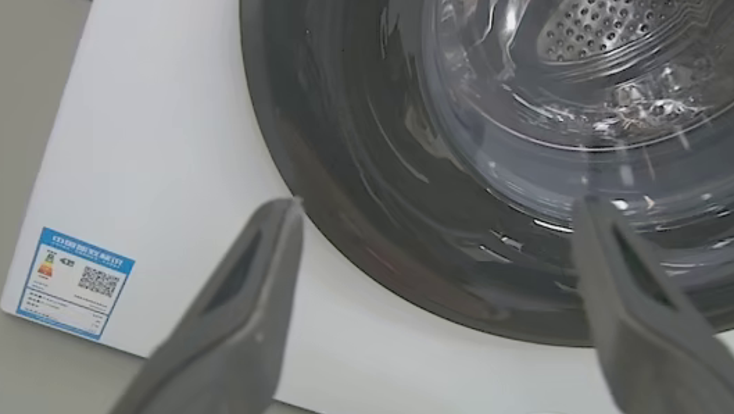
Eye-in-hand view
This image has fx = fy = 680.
- The point at (608, 111) — depth?
- about 471 millimetres
- The point at (211, 128) — depth?
- about 449 millimetres
- The point at (548, 339) — depth?
- about 525 millimetres
- The point at (153, 234) — depth?
- about 515 millimetres
- The point at (537, 168) — depth?
- about 481 millimetres
